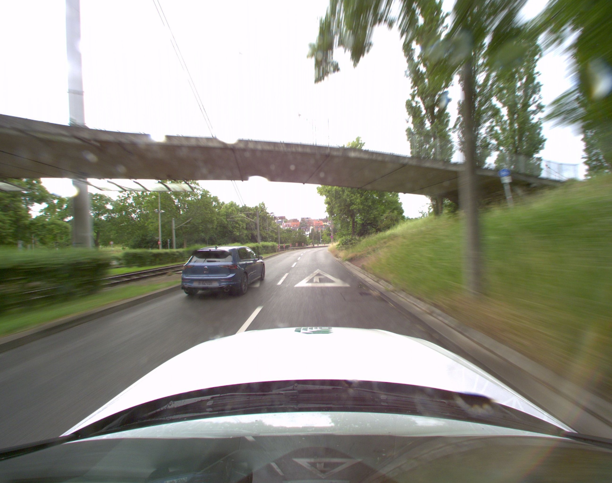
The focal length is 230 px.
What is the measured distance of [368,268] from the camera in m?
8.51

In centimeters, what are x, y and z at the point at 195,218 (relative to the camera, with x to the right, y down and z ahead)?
(-2721, -514, 5432)

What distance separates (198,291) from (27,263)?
153 inches

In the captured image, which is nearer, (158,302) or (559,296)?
(559,296)

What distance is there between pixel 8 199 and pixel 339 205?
131 ft

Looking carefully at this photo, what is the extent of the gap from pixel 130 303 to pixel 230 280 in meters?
2.49

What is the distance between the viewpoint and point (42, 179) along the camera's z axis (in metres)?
11.9

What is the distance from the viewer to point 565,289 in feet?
9.60

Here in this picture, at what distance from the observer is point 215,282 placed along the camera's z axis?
18.2 ft

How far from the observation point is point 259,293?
22.8 feet

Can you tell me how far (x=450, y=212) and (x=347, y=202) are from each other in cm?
787

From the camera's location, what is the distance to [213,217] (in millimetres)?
50161

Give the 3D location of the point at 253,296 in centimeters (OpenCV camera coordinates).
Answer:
(-167, 163, 675)

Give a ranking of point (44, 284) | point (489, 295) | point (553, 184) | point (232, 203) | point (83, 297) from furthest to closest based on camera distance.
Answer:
point (232, 203)
point (553, 184)
point (83, 297)
point (44, 284)
point (489, 295)

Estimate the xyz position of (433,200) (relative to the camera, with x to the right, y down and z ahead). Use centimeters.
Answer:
(1244, -399, 2313)

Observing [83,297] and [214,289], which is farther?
[83,297]

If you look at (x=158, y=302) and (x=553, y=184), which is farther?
(x=553, y=184)

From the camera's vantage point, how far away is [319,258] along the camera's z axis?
21.2 m

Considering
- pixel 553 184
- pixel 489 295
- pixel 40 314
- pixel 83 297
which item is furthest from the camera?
pixel 553 184

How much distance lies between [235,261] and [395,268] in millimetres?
5083

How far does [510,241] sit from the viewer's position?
16.1 ft

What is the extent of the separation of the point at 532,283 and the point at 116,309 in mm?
8010

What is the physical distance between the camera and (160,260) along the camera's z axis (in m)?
18.3
